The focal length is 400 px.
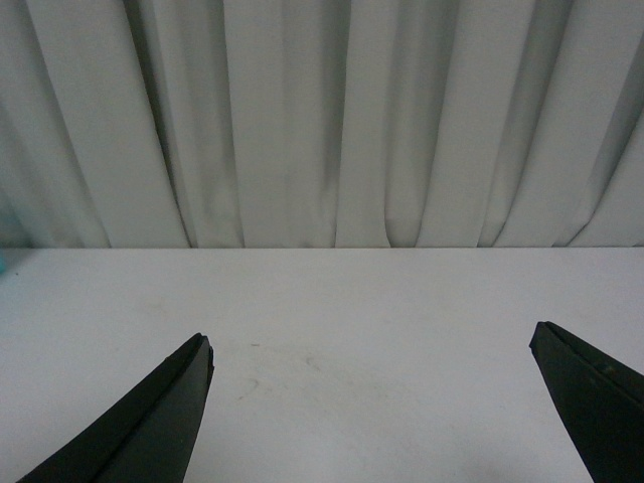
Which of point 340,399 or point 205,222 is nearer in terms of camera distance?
point 340,399

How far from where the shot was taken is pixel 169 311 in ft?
1.698

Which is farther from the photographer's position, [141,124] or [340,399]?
[141,124]

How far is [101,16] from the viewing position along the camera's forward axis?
412mm

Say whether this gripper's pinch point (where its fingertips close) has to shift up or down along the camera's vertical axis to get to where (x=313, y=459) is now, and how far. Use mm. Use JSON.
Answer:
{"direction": "down", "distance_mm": 161}

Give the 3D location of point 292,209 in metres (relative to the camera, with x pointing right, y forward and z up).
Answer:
(-0.041, 0.546, 0.050)

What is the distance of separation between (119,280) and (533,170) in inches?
23.48

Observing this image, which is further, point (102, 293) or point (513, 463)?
point (102, 293)

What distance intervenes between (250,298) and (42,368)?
0.244 meters

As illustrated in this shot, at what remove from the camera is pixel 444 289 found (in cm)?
56.8

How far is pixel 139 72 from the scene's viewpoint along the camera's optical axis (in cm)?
45.1

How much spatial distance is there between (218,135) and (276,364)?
0.934 feet

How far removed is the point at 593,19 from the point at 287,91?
33.4 cm

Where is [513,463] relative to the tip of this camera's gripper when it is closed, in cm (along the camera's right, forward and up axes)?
(15.6, 23.9, -16.3)

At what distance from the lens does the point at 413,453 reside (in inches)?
13.66

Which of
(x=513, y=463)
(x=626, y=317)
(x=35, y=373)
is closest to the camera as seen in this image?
(x=513, y=463)

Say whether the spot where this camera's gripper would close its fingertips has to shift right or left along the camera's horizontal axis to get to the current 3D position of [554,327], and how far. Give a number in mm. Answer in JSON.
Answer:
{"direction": "right", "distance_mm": 46}

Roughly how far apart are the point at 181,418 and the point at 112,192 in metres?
0.522

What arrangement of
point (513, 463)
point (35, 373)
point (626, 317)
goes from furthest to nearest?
point (626, 317) > point (35, 373) > point (513, 463)

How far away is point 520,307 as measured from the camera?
21.15 inches

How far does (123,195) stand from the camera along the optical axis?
1.751ft

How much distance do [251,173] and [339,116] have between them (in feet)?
0.431

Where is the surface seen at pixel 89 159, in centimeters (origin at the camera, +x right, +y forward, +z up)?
(-29.3, 49.9, 10.9)

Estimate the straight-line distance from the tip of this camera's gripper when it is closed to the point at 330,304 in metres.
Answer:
0.439

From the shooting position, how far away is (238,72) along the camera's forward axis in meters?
0.434

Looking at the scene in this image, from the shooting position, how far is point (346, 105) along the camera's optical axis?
1.490ft

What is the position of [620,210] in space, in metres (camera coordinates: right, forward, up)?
(0.418, 0.557, 0.050)
